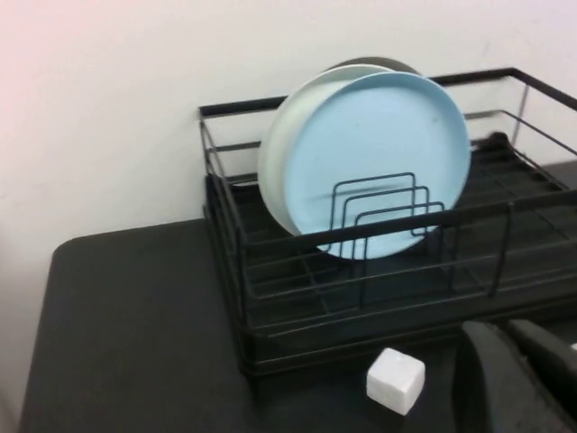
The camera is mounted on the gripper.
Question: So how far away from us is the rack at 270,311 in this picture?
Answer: The distance from the camera to the rack at 270,311 is 0.530 meters.

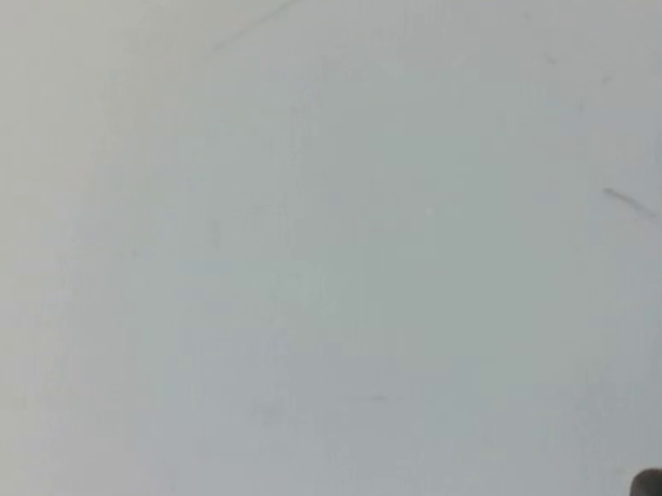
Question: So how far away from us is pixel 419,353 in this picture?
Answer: The distance from the camera to pixel 419,353 is 0.373 meters.

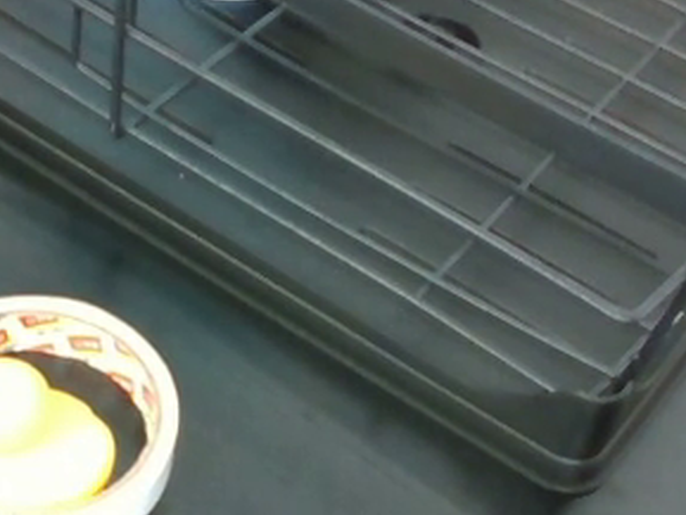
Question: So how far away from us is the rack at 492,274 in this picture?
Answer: The distance from the camera to the rack at 492,274 is 0.534 meters.

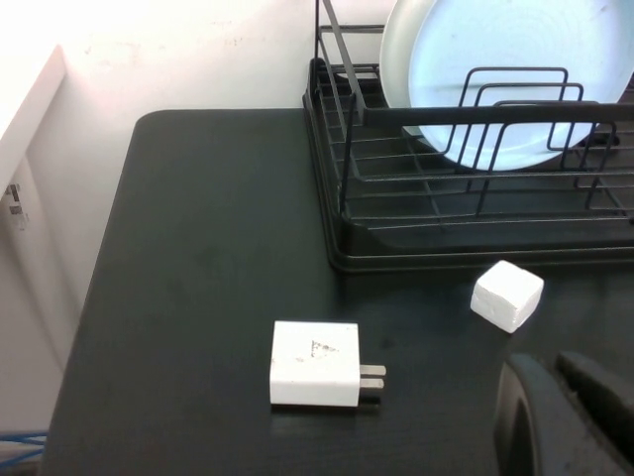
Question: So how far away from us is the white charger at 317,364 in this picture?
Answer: The distance from the camera to the white charger at 317,364 is 0.363 meters.

